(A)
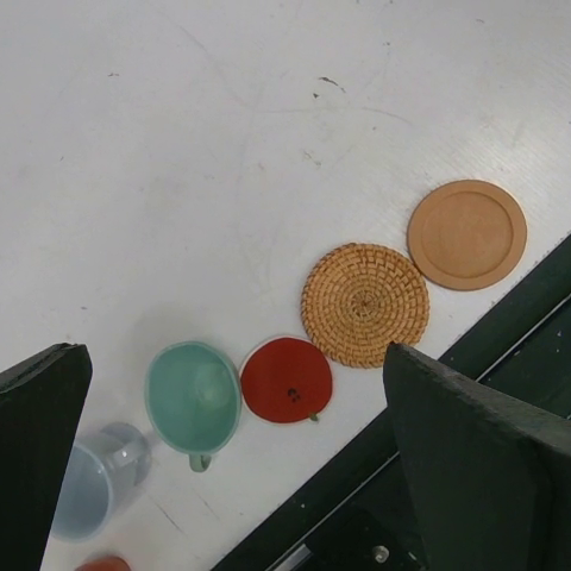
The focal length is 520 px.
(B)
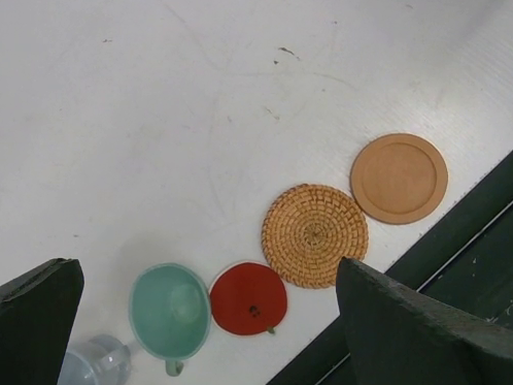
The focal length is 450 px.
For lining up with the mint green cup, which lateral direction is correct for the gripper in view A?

Left.

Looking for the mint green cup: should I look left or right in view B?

Left.

